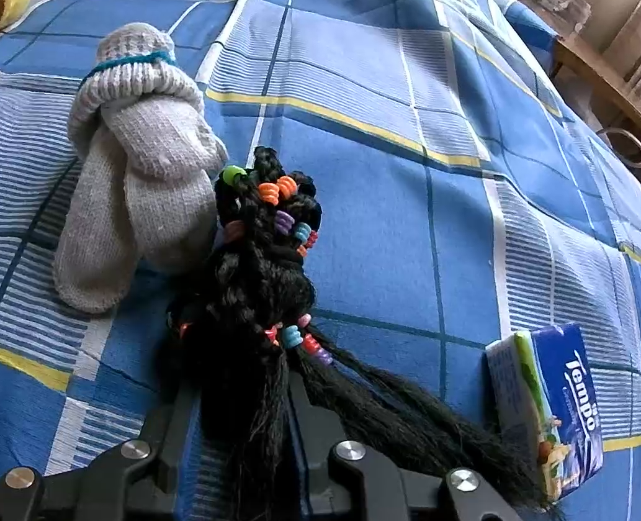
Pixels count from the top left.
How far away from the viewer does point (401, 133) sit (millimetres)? Maybe 213 millimetres.
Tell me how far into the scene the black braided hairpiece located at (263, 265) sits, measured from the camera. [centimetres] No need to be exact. 11 centimetres, roughly.
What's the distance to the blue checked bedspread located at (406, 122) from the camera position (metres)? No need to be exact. It's roughly 0.22 metres from the lens.
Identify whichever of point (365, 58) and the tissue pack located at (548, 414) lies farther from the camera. Point (365, 58) is more distant.
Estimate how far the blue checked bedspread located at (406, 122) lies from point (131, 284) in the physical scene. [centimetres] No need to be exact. ~18 centimetres
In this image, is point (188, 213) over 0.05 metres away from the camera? Yes
